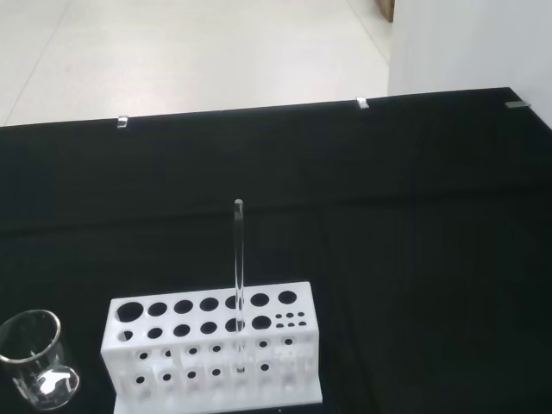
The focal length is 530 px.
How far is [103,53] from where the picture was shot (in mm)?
3099

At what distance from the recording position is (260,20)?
3.48 m

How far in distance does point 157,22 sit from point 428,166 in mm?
2943

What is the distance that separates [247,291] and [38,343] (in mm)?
238

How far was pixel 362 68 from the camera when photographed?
2.92m

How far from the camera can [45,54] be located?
3087 mm

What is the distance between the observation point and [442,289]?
0.72 m

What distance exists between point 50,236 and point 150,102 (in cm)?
194.0

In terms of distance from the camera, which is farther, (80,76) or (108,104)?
(80,76)

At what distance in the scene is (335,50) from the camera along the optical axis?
311.0cm

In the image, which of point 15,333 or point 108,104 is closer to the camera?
point 15,333

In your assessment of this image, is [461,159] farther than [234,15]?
No

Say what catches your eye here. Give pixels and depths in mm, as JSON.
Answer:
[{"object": "rack", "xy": [211, 354], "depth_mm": 597}]

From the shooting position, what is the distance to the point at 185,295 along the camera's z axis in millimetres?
602

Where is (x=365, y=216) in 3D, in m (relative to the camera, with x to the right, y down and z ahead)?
(0.138, 0.014, 0.837)

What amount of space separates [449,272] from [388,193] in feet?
0.62

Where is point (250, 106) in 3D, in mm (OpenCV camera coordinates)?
(-139, -502, 2613)

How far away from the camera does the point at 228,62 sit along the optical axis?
9.822 feet
